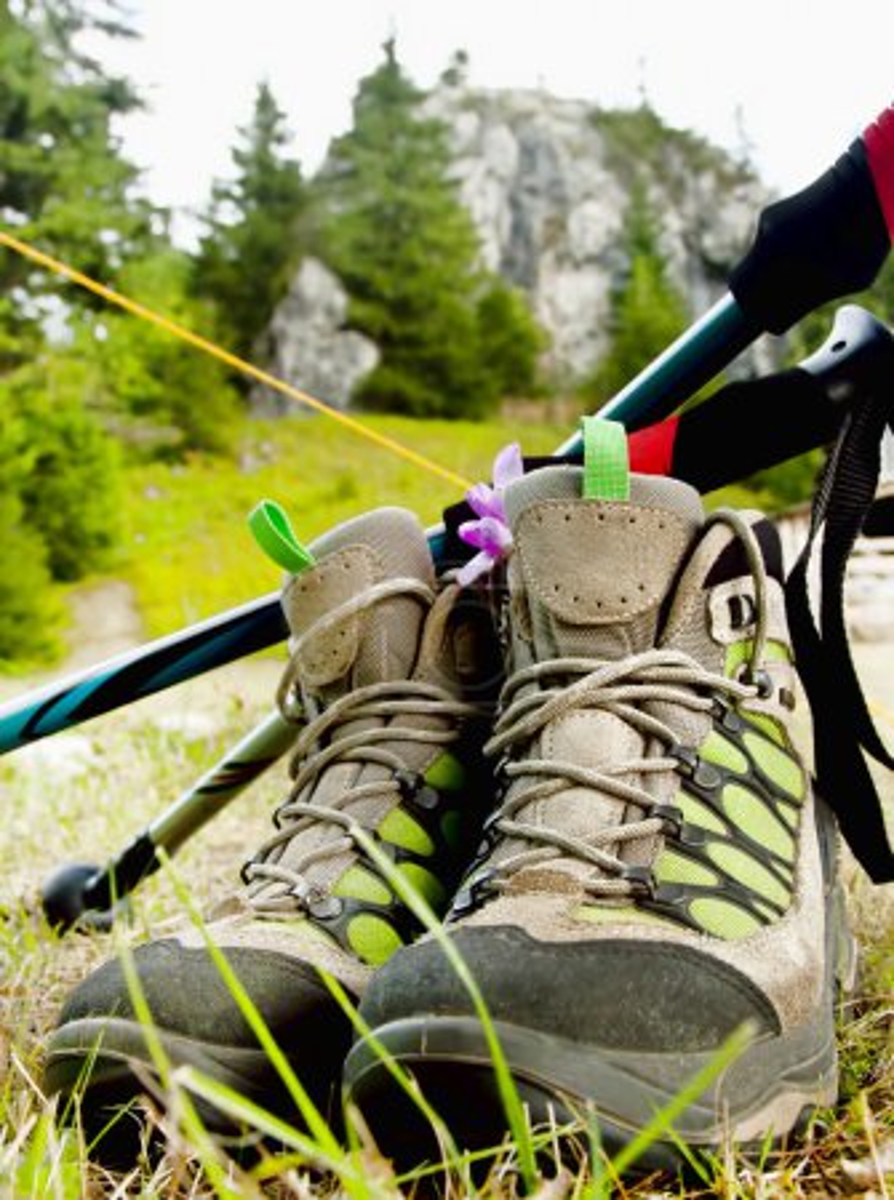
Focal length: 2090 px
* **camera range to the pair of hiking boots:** 652 mm
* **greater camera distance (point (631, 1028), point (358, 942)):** Point (358, 942)
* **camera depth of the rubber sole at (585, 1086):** 569 mm
